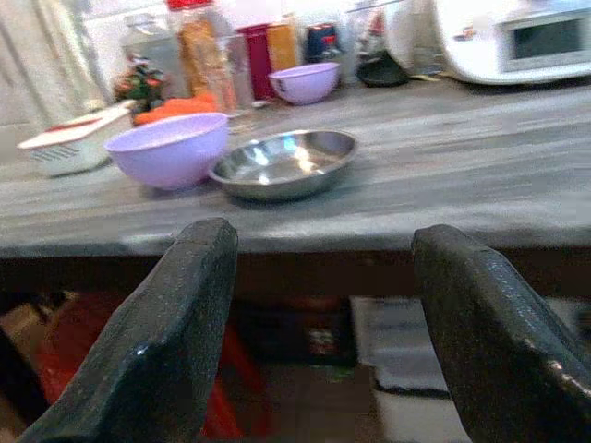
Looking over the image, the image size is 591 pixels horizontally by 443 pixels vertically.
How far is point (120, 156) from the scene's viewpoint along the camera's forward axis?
1.250ft

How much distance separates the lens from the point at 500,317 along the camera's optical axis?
6.1 cm

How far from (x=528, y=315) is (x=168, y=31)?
0.954 metres

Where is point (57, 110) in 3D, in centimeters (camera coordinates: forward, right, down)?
(101.9, -65.0, -28.9)

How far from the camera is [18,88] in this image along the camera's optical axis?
1013 mm

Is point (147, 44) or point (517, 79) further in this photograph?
point (147, 44)

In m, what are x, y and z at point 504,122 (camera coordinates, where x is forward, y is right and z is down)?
(0.433, 0.241, -0.109)

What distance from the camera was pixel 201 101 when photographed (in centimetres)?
78.8

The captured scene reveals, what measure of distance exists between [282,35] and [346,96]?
199mm

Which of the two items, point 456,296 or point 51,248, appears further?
point 51,248

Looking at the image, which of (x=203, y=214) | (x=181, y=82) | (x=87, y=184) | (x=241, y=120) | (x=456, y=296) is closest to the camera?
(x=456, y=296)

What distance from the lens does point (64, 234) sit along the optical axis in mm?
368

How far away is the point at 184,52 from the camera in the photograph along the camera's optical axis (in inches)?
32.73

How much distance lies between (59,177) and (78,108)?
0.572m

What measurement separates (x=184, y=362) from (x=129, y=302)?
0.045 ft

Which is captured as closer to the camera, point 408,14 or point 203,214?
point 203,214

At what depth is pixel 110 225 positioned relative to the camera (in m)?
0.368

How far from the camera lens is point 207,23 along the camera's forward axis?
82.4cm

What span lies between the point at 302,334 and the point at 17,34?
1.062 metres

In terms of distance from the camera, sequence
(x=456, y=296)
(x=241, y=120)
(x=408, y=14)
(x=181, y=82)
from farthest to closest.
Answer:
(x=181, y=82)
(x=408, y=14)
(x=241, y=120)
(x=456, y=296)

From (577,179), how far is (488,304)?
0.946 feet

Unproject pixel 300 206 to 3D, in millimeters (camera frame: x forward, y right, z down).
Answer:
(328, 4, -9)

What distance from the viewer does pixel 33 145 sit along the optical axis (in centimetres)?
55.0
